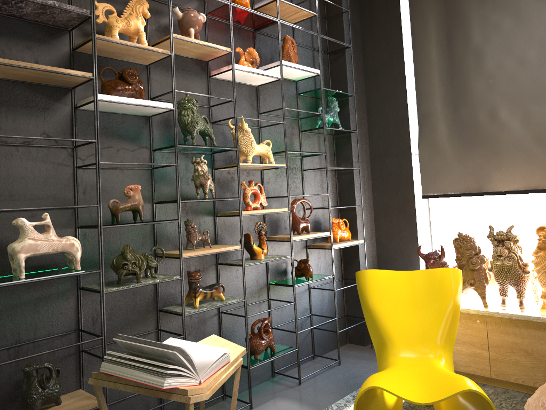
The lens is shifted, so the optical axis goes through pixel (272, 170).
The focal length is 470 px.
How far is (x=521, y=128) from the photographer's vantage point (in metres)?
3.65

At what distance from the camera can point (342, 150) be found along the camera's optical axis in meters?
4.45

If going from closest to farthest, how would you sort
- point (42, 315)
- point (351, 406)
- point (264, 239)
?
point (42, 315) < point (351, 406) < point (264, 239)

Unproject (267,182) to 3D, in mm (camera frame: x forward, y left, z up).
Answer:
(3776, 45, -96)

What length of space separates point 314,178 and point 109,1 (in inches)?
87.1

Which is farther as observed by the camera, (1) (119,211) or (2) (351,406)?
(2) (351,406)

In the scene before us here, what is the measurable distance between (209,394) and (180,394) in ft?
0.56

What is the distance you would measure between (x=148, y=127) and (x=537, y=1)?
304 cm

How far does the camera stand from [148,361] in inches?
80.6

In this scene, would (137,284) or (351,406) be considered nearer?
(137,284)

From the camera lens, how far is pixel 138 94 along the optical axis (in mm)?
2763

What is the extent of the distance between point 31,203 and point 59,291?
49 cm

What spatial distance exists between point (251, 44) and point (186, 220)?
5.19 feet

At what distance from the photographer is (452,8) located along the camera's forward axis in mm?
4020

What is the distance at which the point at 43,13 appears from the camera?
8.10ft

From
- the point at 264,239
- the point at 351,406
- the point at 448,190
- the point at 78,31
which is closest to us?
the point at 78,31

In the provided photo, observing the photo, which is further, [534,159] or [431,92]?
[431,92]

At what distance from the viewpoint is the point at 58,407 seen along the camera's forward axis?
234 cm

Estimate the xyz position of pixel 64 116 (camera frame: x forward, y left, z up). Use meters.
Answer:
(2.63, 1.17, 0.30)

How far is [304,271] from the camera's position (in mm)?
3720

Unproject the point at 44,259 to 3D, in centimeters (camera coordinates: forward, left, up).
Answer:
(249, 121, -47)

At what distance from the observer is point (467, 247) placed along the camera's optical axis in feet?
10.8

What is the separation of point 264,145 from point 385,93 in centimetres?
159
